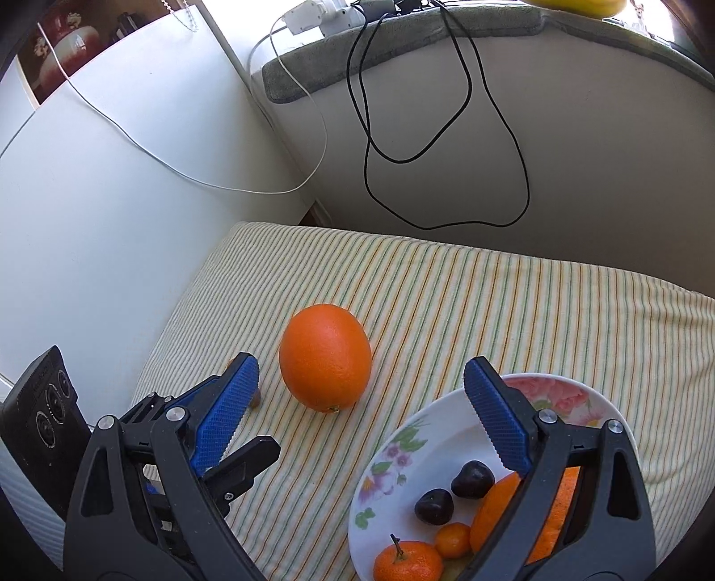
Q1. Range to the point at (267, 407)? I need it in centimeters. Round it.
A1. about 21 centimeters

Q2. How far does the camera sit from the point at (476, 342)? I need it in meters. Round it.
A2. about 0.18 meters

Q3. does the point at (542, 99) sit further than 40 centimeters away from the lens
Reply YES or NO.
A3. NO

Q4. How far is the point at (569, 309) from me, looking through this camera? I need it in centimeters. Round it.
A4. about 16 centimeters

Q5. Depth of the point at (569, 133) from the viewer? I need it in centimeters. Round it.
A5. about 22 centimeters

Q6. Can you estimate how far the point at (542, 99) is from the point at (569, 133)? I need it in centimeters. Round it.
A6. about 6 centimeters

